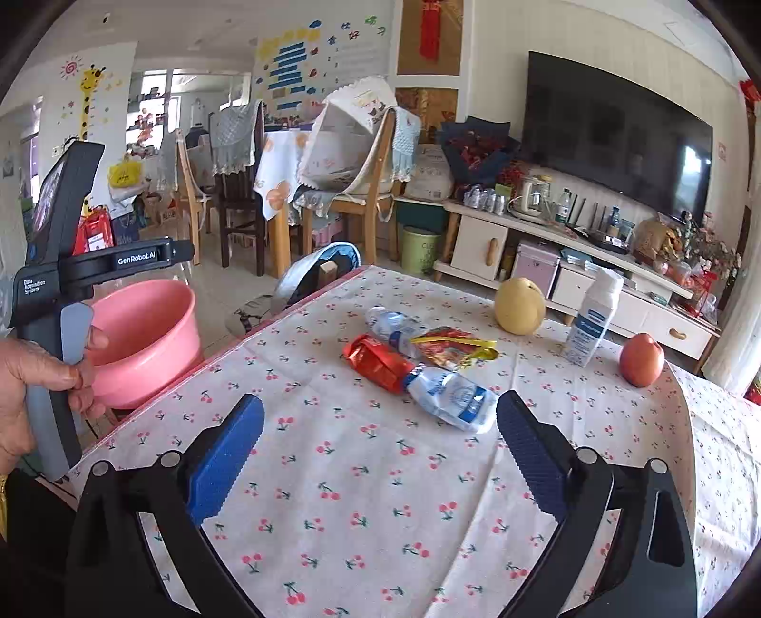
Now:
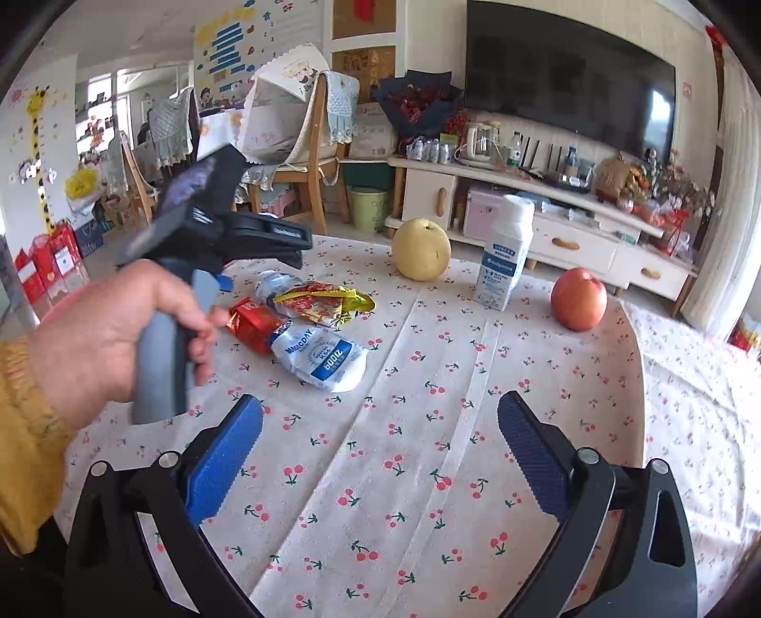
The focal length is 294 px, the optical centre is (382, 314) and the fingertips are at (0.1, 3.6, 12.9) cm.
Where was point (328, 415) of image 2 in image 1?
[470, 455]
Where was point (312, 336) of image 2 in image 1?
[448, 380]
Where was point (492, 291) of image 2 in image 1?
[579, 349]
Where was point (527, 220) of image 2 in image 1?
[619, 292]
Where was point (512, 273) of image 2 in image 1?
[598, 335]
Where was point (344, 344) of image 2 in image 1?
[480, 390]
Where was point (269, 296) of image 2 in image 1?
[393, 334]
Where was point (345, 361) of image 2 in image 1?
[483, 405]
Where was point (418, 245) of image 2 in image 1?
[523, 302]
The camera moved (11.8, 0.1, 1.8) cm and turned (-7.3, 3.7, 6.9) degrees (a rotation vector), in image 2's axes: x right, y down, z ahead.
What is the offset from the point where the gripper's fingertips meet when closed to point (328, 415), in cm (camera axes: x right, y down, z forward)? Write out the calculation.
Match in image 1: (470, 455)
Lens distortion: too large to triangulate
Estimated depth ~ 22.7 cm
Right of the camera ~ -4.4 cm
Down from the camera ~ 8.2 cm
From the fingertips = (right, down, depth) - fingertips = (-4.4, 8.2, 22.7) - (0.1, 3.6, 12.9) = (-4.5, 4.6, 9.8) cm
Is that point where the fingertips would close? no
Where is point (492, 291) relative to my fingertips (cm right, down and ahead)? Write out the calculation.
Match in image 1: (579, 349)
Lens distortion: too large to triangulate
Estimated depth ~ 33.8 cm
Right of the camera ~ 13.3 cm
Down from the camera ~ -2.9 cm
From the fingertips = (right, down, depth) - fingertips = (13.3, -2.9, 33.8) - (0.1, 3.6, 12.9) = (13.2, -6.5, 20.9) cm
Is that point where the fingertips would close? no
